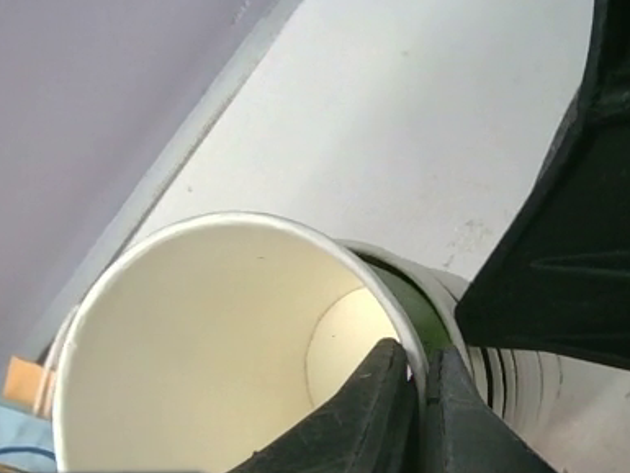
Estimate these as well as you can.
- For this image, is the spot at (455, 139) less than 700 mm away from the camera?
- Yes.
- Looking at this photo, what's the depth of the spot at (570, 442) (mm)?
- Roughly 392 mm.
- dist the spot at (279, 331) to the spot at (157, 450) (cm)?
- Roughly 4.7 cm.
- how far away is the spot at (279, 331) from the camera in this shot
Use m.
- Roughly 0.212 m.
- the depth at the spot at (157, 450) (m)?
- Roughly 0.186 m.
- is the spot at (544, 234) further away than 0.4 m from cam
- No.
